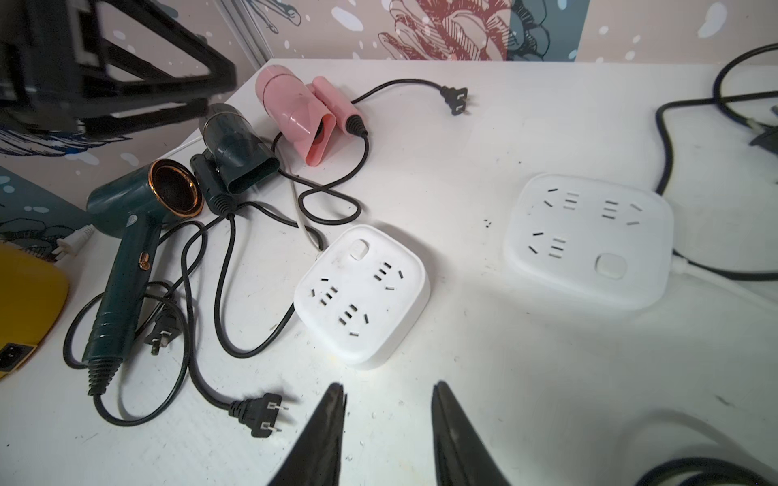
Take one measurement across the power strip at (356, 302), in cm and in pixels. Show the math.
Real span ≈ 9.6 cm
Endpoints: (324, 343), (403, 246)
Apparent span = sqrt((403 - 324)^2 + (343 - 246)^2) = 125 px
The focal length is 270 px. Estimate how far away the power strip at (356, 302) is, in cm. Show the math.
Depth = focal length * real span / apparent span = 270 * 9.6 / 125 = 20.7 cm
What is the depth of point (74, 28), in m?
0.114
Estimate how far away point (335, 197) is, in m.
0.329
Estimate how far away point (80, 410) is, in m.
0.273
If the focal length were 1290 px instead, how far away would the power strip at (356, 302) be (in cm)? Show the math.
Depth = focal length * real span / apparent span = 1290 * 9.6 / 125 = 99.1 cm
